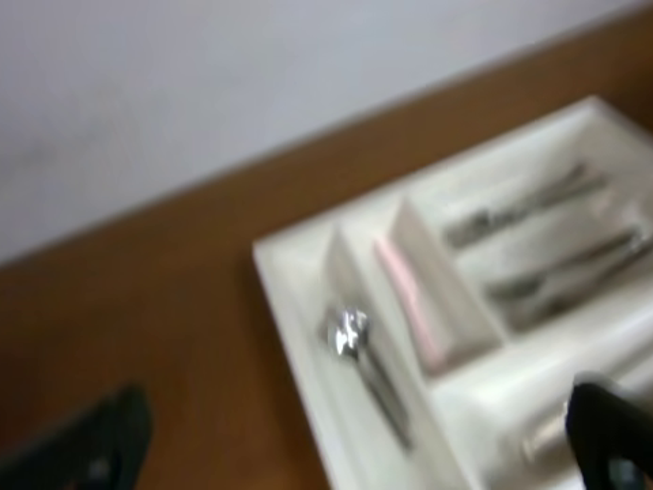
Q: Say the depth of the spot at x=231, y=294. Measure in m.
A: About 0.513 m.
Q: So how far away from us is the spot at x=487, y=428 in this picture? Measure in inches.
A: About 14.0 in.
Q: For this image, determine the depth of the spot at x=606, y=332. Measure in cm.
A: About 37.0 cm.
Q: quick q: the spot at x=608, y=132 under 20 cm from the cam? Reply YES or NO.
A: NO.
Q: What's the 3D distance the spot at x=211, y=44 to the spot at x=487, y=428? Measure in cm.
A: About 51.0 cm.
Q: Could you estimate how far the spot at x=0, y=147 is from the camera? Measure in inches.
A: About 21.4 in.
